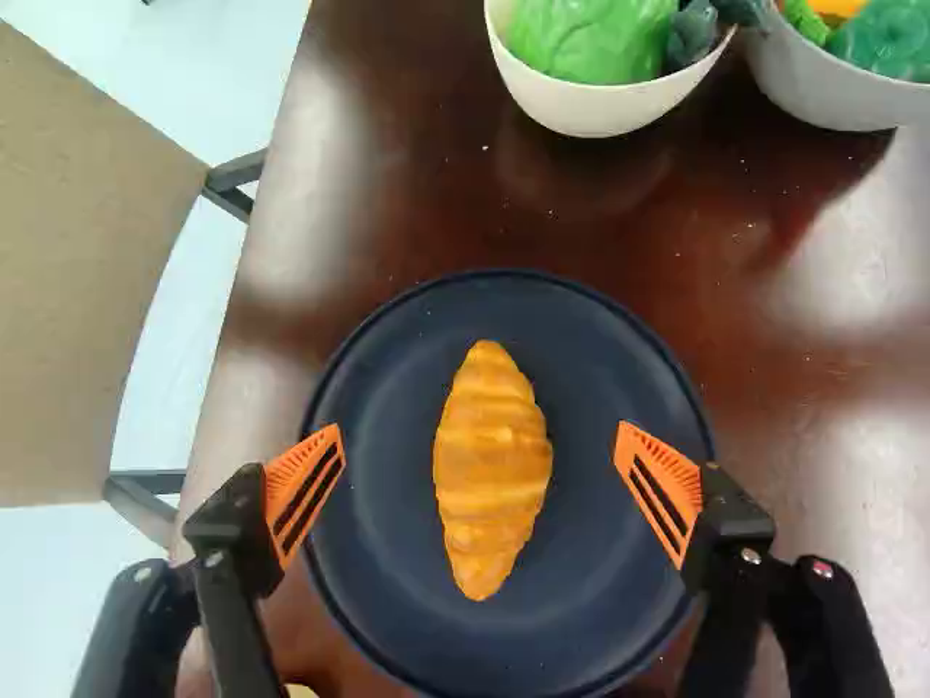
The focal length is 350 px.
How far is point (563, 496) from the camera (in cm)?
21.5
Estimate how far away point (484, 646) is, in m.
0.197
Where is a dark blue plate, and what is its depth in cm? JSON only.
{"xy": [583, 618], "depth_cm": 19.6}
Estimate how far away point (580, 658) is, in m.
0.188
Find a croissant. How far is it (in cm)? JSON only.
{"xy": [491, 467], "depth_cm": 18.0}
